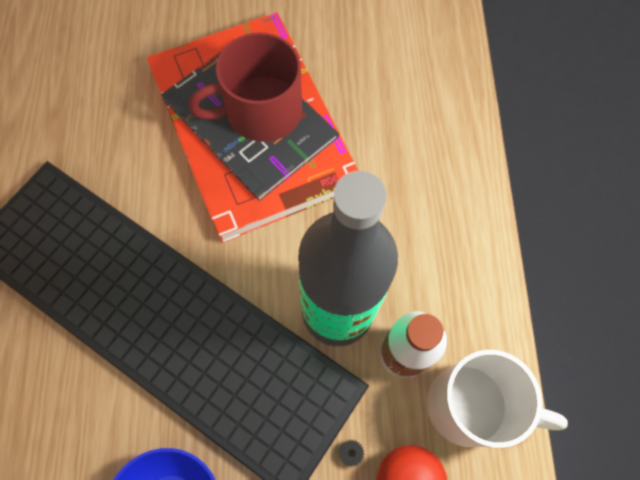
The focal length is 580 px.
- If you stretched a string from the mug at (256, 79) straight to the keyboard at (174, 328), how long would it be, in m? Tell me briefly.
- Roughly 0.294 m.
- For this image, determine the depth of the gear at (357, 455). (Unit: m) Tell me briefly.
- It's roughly 0.557 m from the lens.
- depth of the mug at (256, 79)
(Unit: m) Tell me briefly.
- 0.669 m.
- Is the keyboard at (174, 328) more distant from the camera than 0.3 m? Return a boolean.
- True
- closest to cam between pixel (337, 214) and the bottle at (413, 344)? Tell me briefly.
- Pixel (337, 214) is closest.
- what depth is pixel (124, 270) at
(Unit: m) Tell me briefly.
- I'd say 0.611 m.
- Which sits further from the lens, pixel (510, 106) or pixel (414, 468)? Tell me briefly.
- Pixel (510, 106) lies farther out.
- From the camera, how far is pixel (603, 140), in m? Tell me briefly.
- Roughly 1.547 m.
